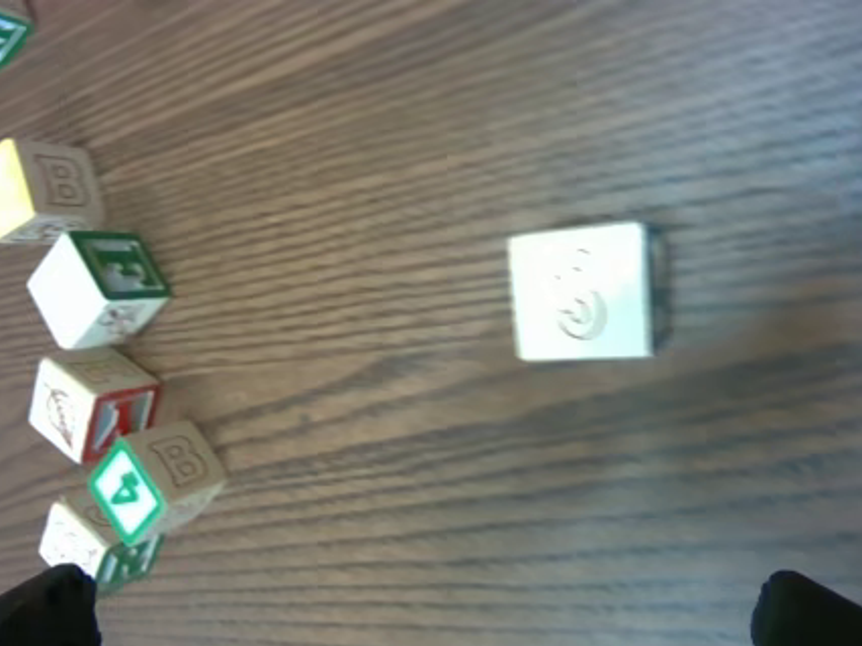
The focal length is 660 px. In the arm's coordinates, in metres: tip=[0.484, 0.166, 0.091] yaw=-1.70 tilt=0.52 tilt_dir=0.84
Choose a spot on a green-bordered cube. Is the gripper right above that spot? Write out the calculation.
Green-bordered cube: pixel (98, 286)
Going straight down, the gripper lands at: (590, 444)
Error right in the image ≈ -0.160 m
Error up in the image ≈ 0.041 m
Image right, in the arm's axes = (cos(yaw), sin(yaw)) = (cos(-1.70), sin(-1.70)) = (-0.129, -0.992)
Image up, in the arm's axes = (-sin(yaw), cos(yaw)) = (0.992, -0.129)
Move = error right · image right + error up · image up = -0.160 · (-0.129, -0.992) + 0.041 · (0.992, -0.129) = (0.061, 0.153) m
Target = tip + move = (0.484, 0.166) + (0.061, 0.153) = (0.545, 0.319) m
Length of the move = √(0.061² + 0.153²) = 0.165 m
Lined up (within 0.02 m)? 0.165 ≥ 0.02, so no
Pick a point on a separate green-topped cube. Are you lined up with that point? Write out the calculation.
Separate green-topped cube: pixel (156, 478)
Going straight down, the gripper lands at: (590, 444)
Error right in the image ≈ -0.139 m
Error up in the image ≈ -0.023 m
Image right, in the arm's axes = (cos(yaw), sin(yaw)) = (cos(-1.70), sin(-1.70)) = (-0.129, -0.992)
Image up, in the arm's axes = (-sin(yaw), cos(yaw)) = (0.992, -0.129)
Move = error right · image right + error up · image up = -0.139 · (-0.129, -0.992) + (-0.023) · (0.992, -0.129) = (-0.005, 0.141) m
Target = tip + move = (0.484, 0.166) + (-0.005, 0.141) = (0.479, 0.307) m
Length of the move = √((-0.005)² + 0.141²) = 0.141 m
Lined up (within 0.02 m)? 0.141 ≥ 0.02, so no
